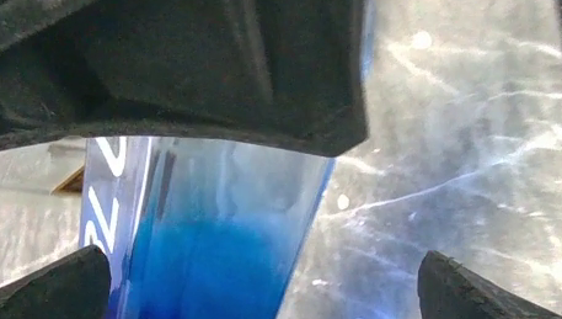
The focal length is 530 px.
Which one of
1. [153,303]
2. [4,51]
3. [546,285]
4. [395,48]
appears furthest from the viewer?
[395,48]

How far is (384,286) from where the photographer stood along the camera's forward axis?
0.305 meters

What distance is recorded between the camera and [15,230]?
55.8 cm

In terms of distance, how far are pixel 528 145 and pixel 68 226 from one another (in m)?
0.407

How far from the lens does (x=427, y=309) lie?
0.137 meters

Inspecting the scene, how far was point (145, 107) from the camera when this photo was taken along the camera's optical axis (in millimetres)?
97

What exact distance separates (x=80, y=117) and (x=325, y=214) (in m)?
0.261

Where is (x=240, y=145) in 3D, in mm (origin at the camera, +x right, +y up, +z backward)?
(-11, 3, -148)

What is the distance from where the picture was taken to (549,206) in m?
0.261

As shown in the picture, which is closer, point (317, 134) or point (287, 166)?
point (317, 134)

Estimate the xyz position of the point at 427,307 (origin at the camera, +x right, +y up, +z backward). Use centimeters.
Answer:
(3.8, -3.9, -13.7)

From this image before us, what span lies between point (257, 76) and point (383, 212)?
22.0 cm

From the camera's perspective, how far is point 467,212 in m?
0.284

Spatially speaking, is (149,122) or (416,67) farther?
(416,67)

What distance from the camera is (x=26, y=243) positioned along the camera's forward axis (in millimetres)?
542

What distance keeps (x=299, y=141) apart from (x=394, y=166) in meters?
0.196

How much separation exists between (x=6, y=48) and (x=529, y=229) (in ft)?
0.842

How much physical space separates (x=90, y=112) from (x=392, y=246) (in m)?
0.246

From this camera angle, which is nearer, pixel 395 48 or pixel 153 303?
pixel 153 303

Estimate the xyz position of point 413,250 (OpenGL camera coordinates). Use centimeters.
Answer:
(7.6, -5.2, -29.9)

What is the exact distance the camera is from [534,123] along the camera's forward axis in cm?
27.2

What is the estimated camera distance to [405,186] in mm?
308

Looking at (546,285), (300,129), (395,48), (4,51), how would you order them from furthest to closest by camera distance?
(395,48) > (546,285) > (300,129) > (4,51)
